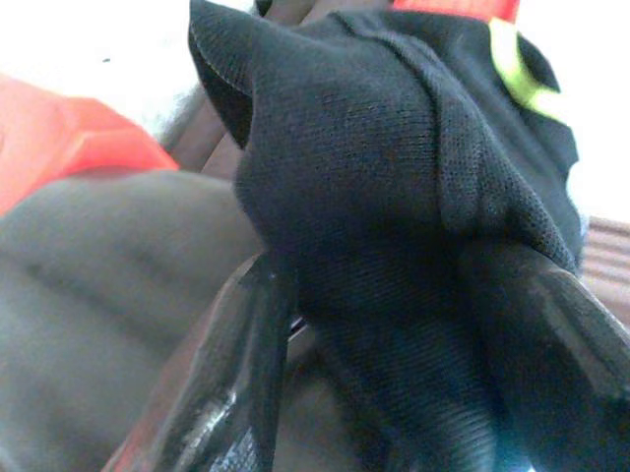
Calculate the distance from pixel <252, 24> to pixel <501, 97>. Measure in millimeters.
Approx. 90 millimeters.
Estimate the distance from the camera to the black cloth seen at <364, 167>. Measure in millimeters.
Approx. 93 millimeters.
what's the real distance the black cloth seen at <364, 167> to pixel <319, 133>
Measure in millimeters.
Approx. 13 millimeters.
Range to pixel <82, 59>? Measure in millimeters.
Approx. 738 millimeters.
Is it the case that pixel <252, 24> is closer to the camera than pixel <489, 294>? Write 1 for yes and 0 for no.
0
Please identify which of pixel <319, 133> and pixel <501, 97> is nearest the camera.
Pixel <319, 133>.
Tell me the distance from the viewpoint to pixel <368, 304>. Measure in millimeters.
Approx. 96 millimeters.
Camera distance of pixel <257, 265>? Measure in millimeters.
Approx. 85 millimeters.
